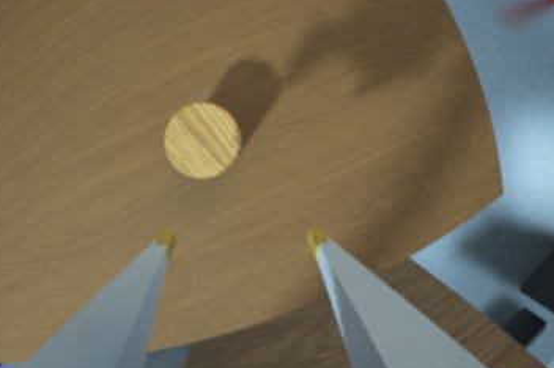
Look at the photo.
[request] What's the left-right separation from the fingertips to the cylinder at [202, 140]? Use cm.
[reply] left by 2.6 cm
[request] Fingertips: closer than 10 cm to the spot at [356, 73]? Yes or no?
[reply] no
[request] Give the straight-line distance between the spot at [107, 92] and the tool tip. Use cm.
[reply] roughly 22.8 cm
